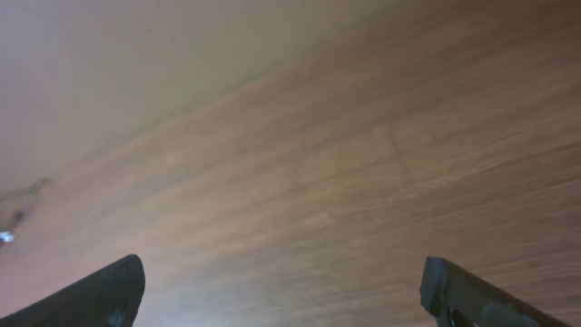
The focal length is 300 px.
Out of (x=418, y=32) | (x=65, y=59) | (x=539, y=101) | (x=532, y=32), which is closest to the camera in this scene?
(x=539, y=101)

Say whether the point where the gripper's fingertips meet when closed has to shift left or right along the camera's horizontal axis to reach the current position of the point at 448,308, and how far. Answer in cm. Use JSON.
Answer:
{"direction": "right", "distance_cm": 4.6}

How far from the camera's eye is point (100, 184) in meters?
0.558

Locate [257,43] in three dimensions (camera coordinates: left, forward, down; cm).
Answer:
(5.7, 55.0, -22.5)

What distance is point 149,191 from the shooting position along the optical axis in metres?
0.449

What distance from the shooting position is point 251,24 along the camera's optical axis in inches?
20.81

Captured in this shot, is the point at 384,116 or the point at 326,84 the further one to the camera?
the point at 326,84

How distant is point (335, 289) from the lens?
0.215 metres

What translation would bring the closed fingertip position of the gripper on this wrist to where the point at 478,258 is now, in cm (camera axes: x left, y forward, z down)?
(-12.3, 9.2, 2.6)

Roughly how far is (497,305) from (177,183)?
41.6cm

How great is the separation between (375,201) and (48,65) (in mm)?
639

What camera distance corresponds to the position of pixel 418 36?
1.346ft

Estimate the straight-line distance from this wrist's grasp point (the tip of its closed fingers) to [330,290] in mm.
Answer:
138

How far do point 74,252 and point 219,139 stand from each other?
264 millimetres

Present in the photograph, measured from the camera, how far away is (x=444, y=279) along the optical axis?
0.083 meters

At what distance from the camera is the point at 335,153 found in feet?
1.041

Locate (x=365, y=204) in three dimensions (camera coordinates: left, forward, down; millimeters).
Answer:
(-67, 255, 36)

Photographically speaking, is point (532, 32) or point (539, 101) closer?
point (539, 101)

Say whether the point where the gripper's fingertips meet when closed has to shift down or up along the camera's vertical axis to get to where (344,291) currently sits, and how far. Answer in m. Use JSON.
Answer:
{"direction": "down", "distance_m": 0.057}

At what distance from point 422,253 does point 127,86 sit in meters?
0.603

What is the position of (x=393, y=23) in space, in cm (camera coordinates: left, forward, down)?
(-17.2, 47.3, -22.6)

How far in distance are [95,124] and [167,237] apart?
1.405 feet

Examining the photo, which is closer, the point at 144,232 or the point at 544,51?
the point at 544,51

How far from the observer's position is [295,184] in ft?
1.023

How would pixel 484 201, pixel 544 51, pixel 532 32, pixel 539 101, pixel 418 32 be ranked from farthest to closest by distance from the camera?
pixel 418 32
pixel 532 32
pixel 544 51
pixel 539 101
pixel 484 201

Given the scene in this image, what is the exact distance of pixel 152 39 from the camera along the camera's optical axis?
0.532 meters

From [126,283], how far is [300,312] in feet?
0.527
